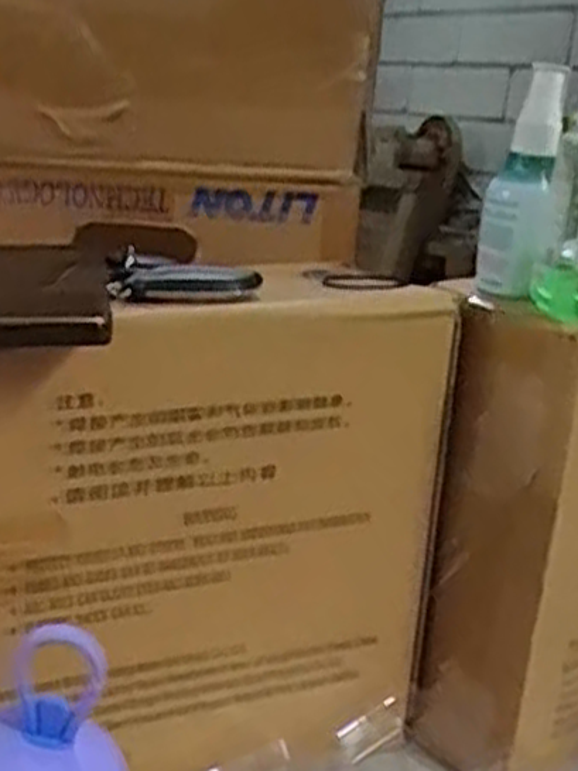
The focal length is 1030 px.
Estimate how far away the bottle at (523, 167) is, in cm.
54.1
